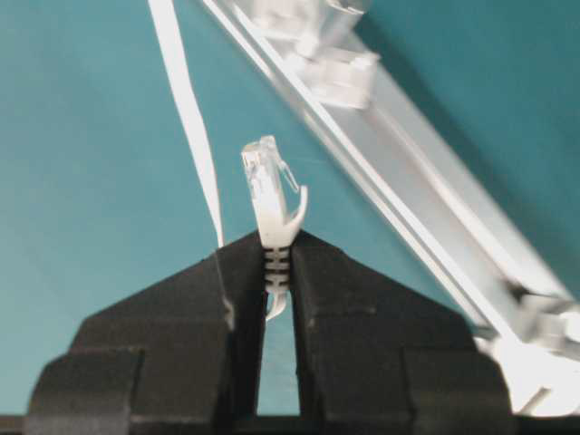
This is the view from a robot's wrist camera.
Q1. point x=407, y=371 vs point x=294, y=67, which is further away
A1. Point x=294, y=67

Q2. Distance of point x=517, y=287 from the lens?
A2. 0.241 m

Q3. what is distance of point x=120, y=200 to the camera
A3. 0.240 m

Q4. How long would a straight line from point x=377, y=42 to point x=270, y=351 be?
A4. 0.142 m

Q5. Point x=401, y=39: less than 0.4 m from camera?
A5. Yes

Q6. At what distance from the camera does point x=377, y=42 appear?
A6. 0.258 m

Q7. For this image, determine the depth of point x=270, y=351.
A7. 0.254 m

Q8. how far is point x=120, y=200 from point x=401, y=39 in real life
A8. 0.140 m

